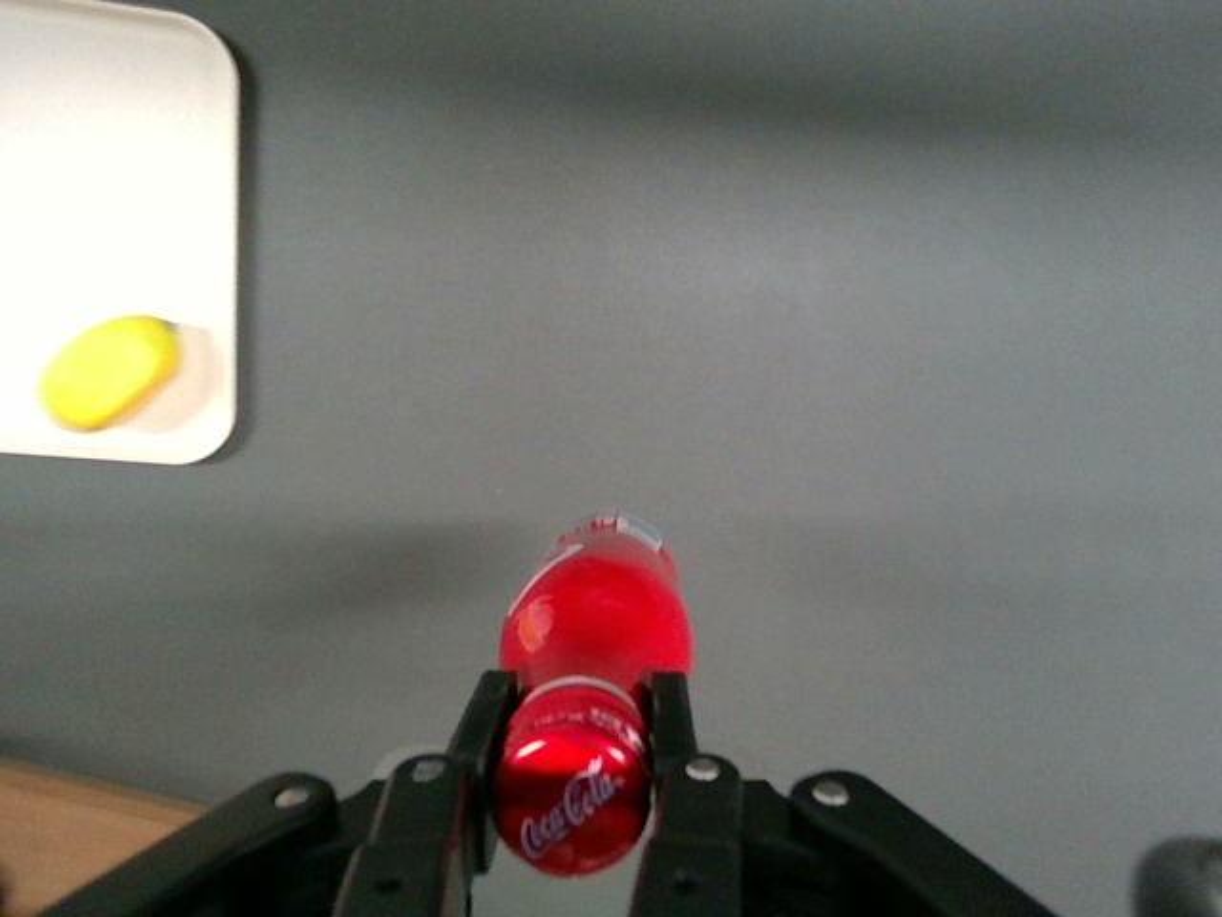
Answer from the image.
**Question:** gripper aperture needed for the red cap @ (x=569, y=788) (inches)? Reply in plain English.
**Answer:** The physical width of the red cap @ (x=569, y=788) comes out to 1.0 inches.

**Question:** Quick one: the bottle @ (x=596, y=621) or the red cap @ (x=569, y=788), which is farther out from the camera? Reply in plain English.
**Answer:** As for the red cap @ (x=569, y=788) and the bottle @ (x=596, y=621), the farther away is the bottle.

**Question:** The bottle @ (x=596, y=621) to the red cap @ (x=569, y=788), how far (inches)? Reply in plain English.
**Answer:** The bottle @ (x=596, y=621) and the red cap @ (x=569, y=788) sit about 2.0 inches from each other.

